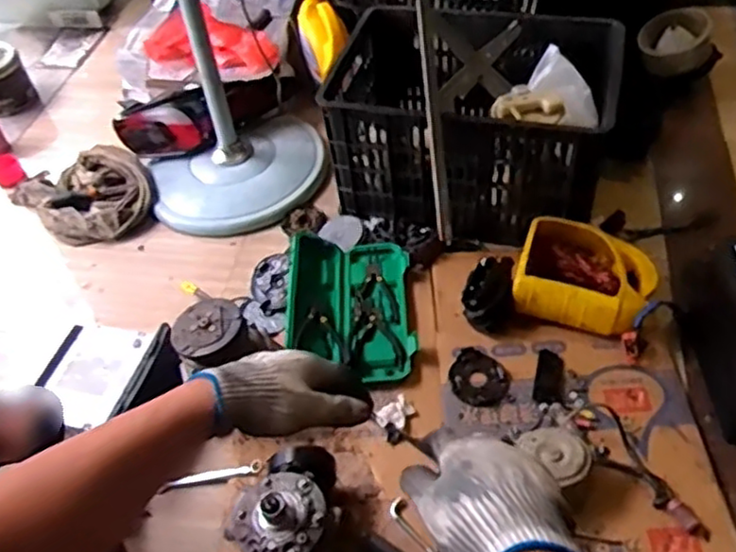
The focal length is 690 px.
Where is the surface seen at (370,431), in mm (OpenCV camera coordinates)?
(4, 236, 1046)

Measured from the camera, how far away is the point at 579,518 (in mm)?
937

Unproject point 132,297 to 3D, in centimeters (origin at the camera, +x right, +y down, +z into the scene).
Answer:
(-43.1, 3.9, 126.2)

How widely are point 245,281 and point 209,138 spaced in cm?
35.1

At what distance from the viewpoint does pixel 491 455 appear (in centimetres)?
46.3

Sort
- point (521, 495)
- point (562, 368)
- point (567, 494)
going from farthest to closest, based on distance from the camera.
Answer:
1. point (562, 368)
2. point (567, 494)
3. point (521, 495)

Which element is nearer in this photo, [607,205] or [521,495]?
[521,495]

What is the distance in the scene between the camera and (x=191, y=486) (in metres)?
1.019

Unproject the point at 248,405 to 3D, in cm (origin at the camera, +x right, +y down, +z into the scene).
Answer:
(-9.4, 10.1, 54.2)

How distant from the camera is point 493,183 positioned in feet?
3.979

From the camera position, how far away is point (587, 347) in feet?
3.643

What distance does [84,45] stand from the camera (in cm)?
182.3

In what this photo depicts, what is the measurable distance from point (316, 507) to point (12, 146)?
1.238 meters

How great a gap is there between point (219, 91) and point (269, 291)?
0.459 meters

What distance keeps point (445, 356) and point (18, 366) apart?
780mm

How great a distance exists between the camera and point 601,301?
3.543 ft

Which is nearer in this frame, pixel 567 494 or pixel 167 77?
pixel 567 494

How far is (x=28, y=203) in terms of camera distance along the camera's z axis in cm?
141.0

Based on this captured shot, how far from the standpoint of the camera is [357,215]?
1.334 m

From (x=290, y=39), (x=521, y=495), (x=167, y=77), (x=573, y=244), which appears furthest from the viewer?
(x=290, y=39)

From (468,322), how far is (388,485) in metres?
0.297

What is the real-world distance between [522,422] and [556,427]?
2.36 inches
